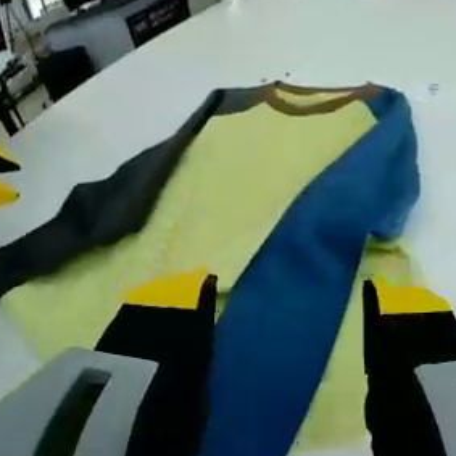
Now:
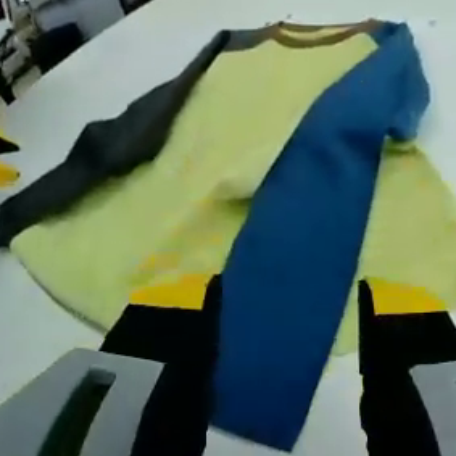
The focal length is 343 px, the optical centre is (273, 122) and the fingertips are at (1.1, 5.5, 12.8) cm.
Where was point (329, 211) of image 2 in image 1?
[303, 315]
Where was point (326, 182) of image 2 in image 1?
[302, 284]
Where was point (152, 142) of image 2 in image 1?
[138, 213]
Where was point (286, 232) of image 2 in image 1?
[258, 333]
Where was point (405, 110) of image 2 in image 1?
[392, 208]
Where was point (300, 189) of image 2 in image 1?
[276, 290]
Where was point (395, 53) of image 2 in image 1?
[391, 129]
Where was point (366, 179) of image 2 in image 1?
[344, 279]
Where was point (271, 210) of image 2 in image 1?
[247, 309]
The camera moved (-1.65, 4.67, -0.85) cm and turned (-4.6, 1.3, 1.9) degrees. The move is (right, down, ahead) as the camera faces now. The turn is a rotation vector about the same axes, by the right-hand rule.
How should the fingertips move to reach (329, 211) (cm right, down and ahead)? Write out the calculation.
In image 1: (303, 315)
Lens distortion: too large to triangulate
Estimated depth: about 20.0 cm
Right of the camera: about 3.4 cm
Down from the camera: about 5.4 cm
Offset = (right, down, depth) - fingertips = (3.4, 5.4, 20.0) - (1.1, 5.5, 12.8) = (2.3, -0.1, 7.2) cm
Would the fingertips close on that exact spot? no
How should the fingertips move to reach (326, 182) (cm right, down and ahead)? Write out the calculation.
In image 1: (302, 284)
Lens distortion: too large to triangulate
Estimated depth: about 21.3 cm
Right of the camera = (x - centre x) * depth / focal length = (326 - 273) * 21.3 / 343 = 3.3 cm
Down from the camera = (y - centre y) * depth / focal length = (182 - 122) * 21.3 / 343 = 3.7 cm
Offset = (right, down, depth) - fingertips = (3.3, 3.7, 21.3) - (1.1, 5.5, 12.8) = (2.2, -1.8, 8.5) cm
Would the fingertips close on that exact spot? no
